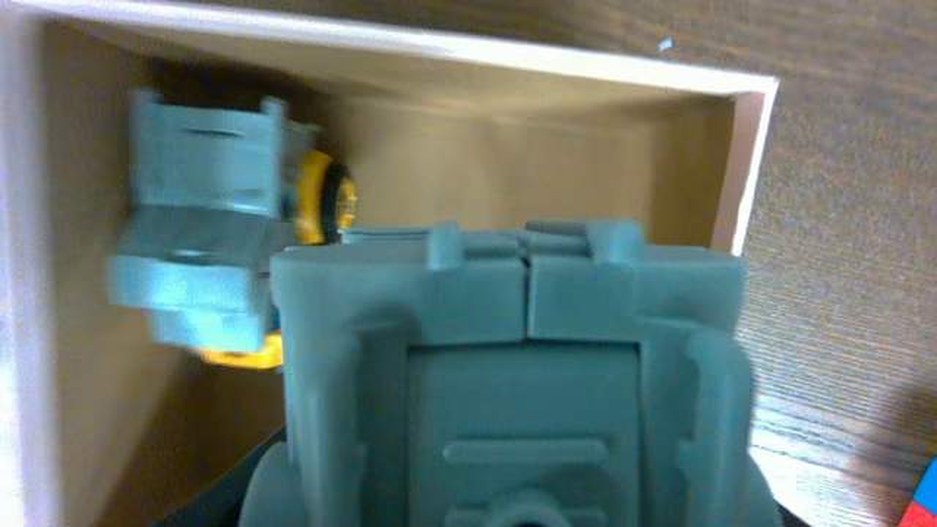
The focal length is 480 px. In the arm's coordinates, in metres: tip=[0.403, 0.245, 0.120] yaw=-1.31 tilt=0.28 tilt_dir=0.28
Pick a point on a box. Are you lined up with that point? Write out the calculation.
Box: at (492, 132)
Going straight down, the gripper lands at: (467, 297)
Error right in the image ≈ 0.010 m
Error up in the image ≈ 0.074 m
Image right, in the arm's axes = (cos(yaw), sin(yaw)) = (cos(-1.31), sin(-1.31)) = (0.258, -0.966)
Image up, in the arm's axes = (-sin(yaw), cos(yaw)) = (0.966, 0.258)
Move = error right × image right + error up × image up = 0.010 × (0.258, -0.966) + 0.074 × (0.966, 0.258) = (0.074, 0.009) m
Goal = tip + move = (0.403, 0.245) + (0.074, 0.009) = (0.477, 0.254) m
Length of the move = √(0.074² + 0.009²) = 0.075 m
Lined up (within 0.02 m)? 0.075 ≥ 0.02, so no
